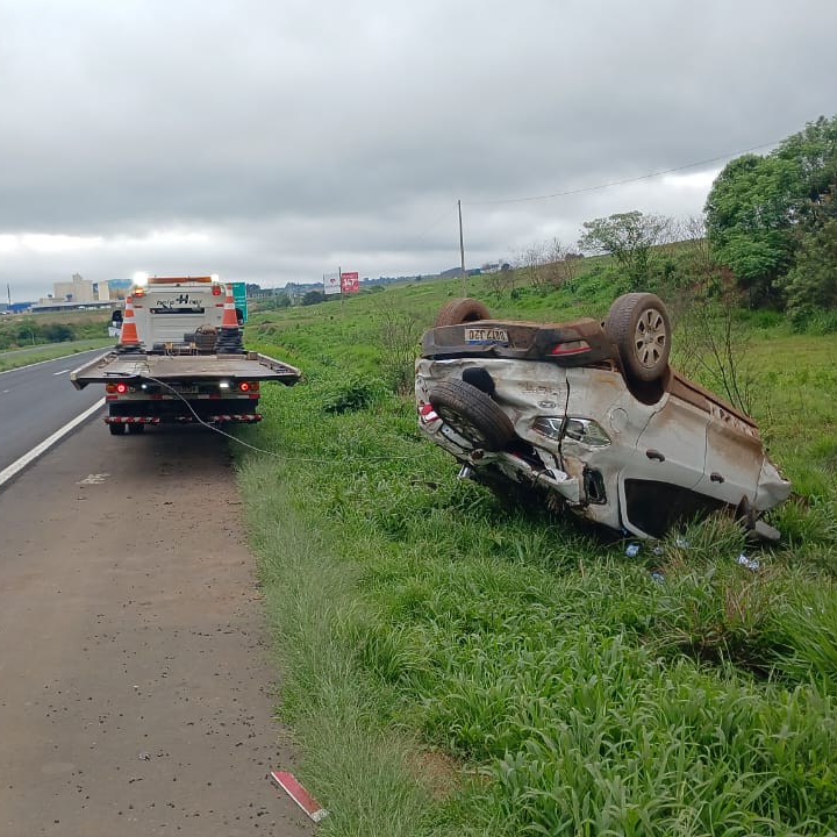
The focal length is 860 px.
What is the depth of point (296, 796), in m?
3.211
